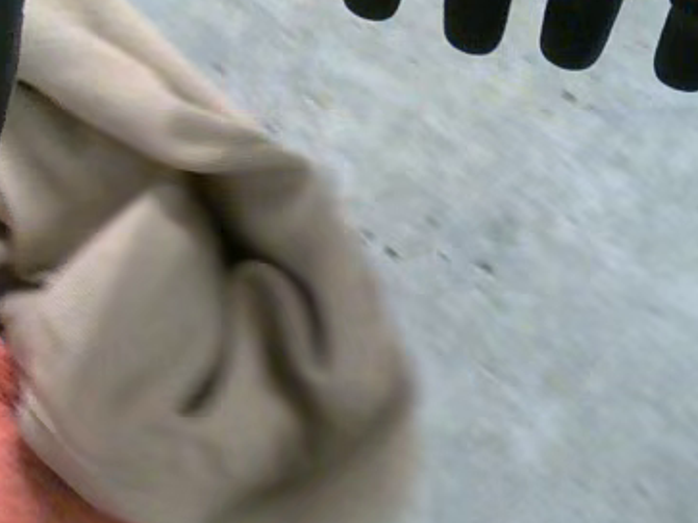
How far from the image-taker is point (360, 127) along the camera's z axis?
0.588 metres

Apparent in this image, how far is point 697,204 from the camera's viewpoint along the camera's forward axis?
59.4cm

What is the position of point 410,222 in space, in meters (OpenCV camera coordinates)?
(0.047, -0.030, 0.592)

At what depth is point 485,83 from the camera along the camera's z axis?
587 mm

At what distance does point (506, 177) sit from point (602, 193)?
76 mm

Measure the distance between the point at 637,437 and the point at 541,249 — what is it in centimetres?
17.2

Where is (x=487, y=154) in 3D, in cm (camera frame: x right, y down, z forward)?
(10.6, -8.1, 59.0)

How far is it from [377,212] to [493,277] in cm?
10.3

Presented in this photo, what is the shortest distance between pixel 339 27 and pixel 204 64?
0.105m

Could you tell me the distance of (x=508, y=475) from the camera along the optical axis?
60.4cm

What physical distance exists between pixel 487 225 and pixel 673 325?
0.554 feet

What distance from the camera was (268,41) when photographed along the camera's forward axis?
583 mm

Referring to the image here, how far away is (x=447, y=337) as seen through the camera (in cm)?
59.7

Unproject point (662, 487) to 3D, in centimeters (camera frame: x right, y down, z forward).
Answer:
(25.5, 18.4, 60.6)

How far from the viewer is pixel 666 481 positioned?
1.986 feet

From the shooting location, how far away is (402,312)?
594 mm

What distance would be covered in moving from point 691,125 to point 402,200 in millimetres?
228

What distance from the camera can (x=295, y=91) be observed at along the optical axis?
0.586 m
